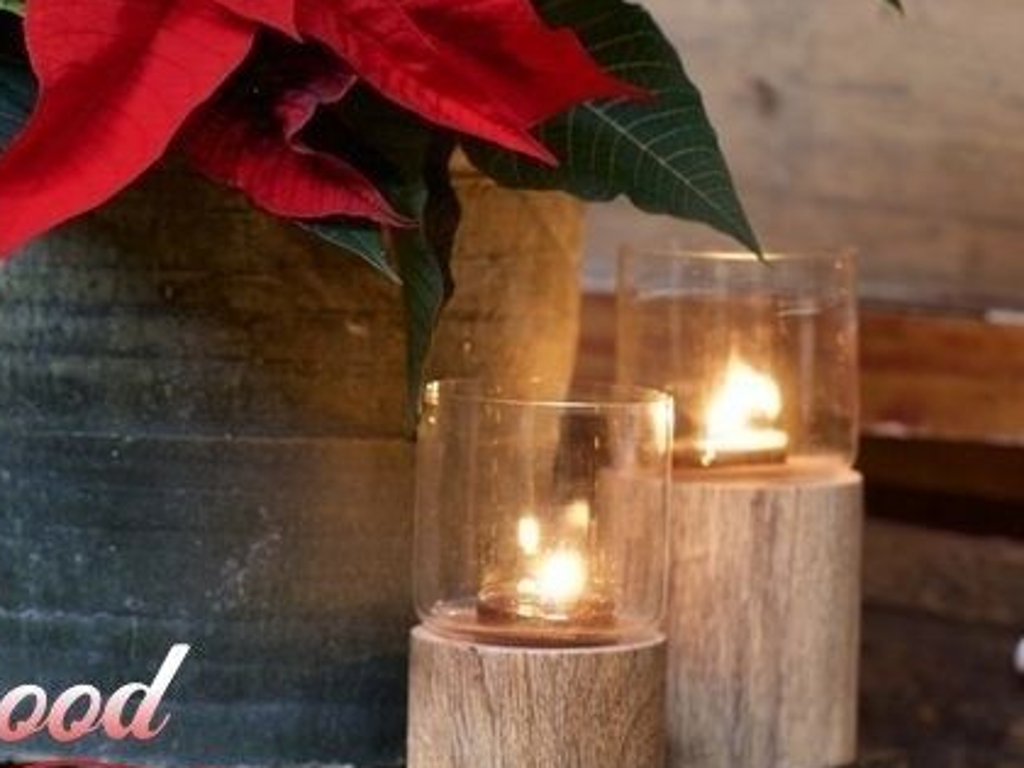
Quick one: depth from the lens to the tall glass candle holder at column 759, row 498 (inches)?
The camera is 58.9 inches from the tall glass candle holder at column 759, row 498.
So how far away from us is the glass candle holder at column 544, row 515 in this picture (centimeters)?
Estimated at 139.6 centimeters.
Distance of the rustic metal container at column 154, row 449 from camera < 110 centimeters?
no
